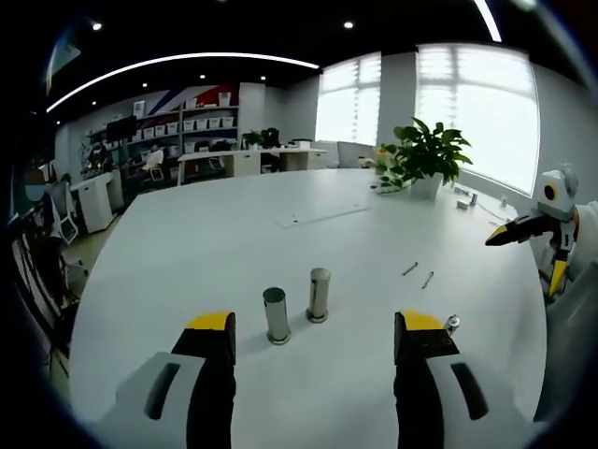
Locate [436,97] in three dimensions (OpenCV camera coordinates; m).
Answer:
(1.646, -1.713, 1.782)

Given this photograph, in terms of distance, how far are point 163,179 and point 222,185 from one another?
368.8 centimetres

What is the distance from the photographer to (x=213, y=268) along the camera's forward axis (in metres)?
0.277

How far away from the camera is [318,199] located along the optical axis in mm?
614

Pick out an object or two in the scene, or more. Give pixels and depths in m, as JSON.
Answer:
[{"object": "potted plant", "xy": [425, 154], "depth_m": 0.701}, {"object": "long white table", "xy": [186, 244], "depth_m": 0.330}]

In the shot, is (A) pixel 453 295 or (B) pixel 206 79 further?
(B) pixel 206 79

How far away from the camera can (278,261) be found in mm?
311

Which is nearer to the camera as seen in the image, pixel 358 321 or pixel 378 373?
pixel 378 373

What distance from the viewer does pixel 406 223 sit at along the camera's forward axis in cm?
49.5

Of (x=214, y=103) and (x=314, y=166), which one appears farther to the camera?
(x=214, y=103)

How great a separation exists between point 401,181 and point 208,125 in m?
5.058

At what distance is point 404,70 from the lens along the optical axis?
1.952 meters

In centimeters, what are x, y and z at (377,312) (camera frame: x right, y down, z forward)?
(8.2, 10.6, 22.1)

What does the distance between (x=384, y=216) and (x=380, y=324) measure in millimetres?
373

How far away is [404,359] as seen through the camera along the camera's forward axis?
0.066 metres

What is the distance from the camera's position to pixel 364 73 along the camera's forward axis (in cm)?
262.1

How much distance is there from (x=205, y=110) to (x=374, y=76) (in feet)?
13.179

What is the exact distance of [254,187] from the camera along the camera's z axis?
72.4 centimetres
